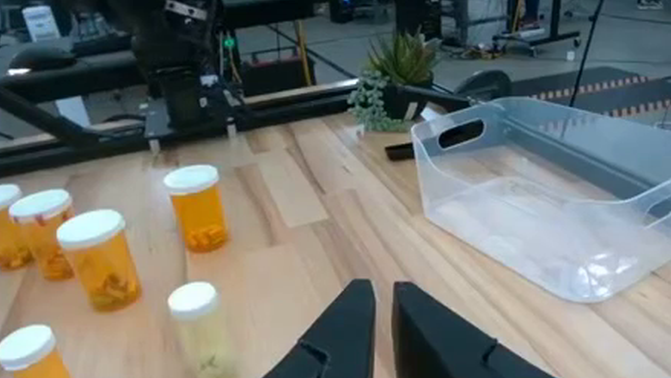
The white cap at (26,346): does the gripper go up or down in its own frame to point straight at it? Down
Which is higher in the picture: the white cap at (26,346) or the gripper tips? The gripper tips
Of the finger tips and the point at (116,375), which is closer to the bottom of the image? The point at (116,375)
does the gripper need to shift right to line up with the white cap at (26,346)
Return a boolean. False
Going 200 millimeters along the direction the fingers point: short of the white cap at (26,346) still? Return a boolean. False
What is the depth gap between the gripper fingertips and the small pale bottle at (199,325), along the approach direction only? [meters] 0.15 meters
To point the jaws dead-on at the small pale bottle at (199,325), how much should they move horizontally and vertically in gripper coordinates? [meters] 0.09 meters to the left / 0.10 meters down
